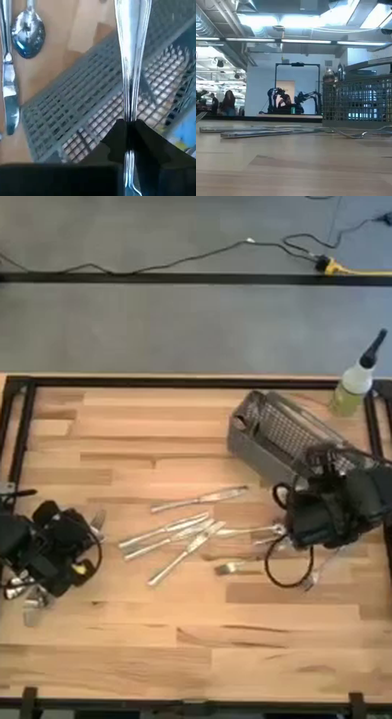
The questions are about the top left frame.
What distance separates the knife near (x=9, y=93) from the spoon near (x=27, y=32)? ~83 millimeters
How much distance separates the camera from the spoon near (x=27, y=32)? ~224 millimeters
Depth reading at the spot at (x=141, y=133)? ~82 millimeters
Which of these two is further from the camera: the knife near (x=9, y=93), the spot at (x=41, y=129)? the knife near (x=9, y=93)
